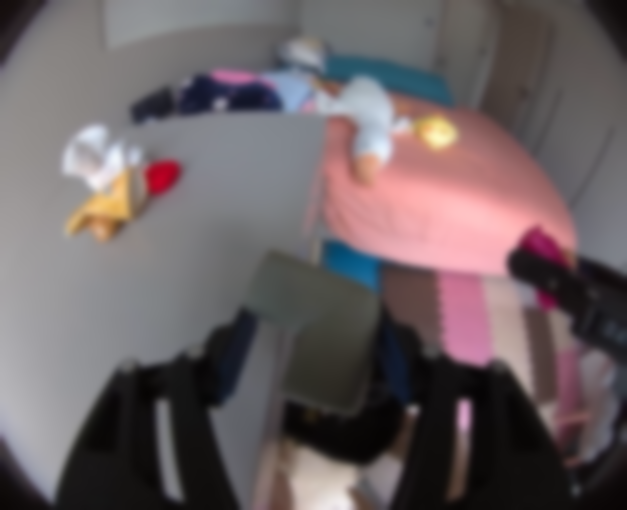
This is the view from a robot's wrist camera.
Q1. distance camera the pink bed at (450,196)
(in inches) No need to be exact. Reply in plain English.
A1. The camera is 30 inches from the pink bed at (450,196).

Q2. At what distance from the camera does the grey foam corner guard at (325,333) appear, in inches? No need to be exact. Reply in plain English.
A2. About 3 inches.

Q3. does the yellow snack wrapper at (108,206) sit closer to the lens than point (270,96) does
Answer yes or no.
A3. Yes.

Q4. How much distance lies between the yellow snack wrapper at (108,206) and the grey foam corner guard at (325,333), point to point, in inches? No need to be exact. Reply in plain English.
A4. Estimated: 8 inches.

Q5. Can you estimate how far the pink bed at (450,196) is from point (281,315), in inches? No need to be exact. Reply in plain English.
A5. Approximately 34 inches.

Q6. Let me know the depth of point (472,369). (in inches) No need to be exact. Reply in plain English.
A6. The camera is 3 inches from point (472,369).

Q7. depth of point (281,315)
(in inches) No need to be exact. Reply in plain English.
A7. Point (281,315) sits about 4 inches away.

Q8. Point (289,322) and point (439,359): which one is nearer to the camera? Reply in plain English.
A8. Point (439,359) is closer to the camera.

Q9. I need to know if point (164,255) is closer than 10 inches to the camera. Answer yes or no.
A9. Yes.

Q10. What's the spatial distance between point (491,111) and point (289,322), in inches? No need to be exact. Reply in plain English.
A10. That's roughly 135 inches.

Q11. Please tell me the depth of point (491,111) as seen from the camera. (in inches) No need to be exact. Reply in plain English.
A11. That's 80 inches.

